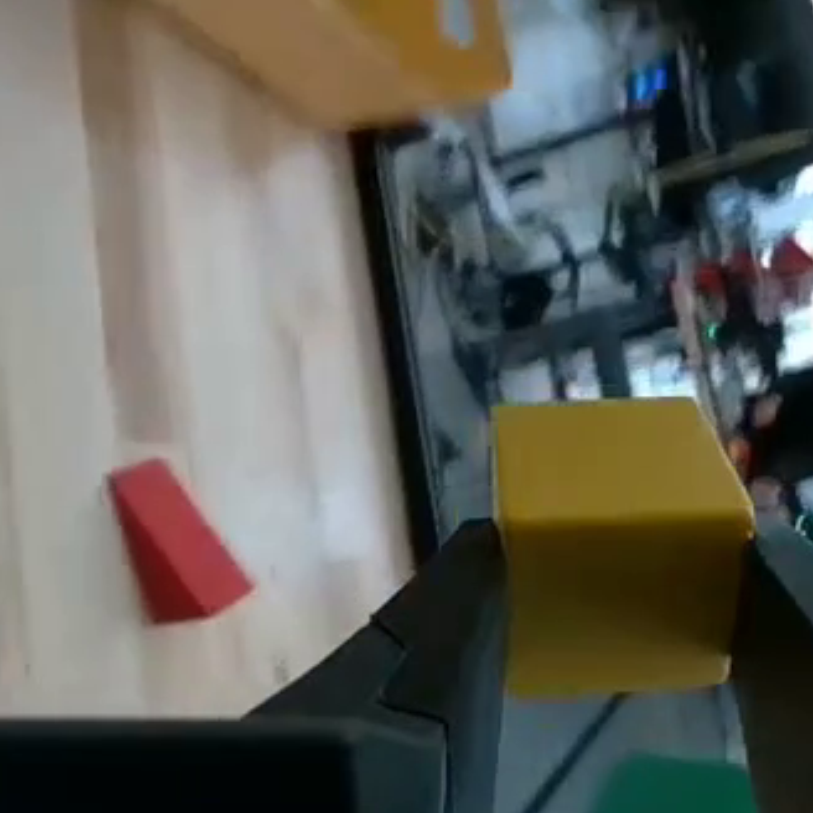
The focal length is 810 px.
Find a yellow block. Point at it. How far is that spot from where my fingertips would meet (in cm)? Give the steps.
Where the fingertips would meet: at (585, 559), depth ≈ 10.9 cm
Yellow block: at (620, 546), depth ≈ 9.8 cm
Forward = object depth − fingertip depth = 9.8 − 10.9 = -1.1 cm
Right of the fingertips ≈ 0.3 cm
Down from the fingertips ≈ -0.3 cm
Total distance = √(forward² + right² + down²) = √((-1.1)² + 0.3² + (-0.3)²) = 1.2 cm
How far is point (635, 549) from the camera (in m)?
0.098
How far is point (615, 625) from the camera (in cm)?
10.3
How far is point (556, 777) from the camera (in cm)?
316.9
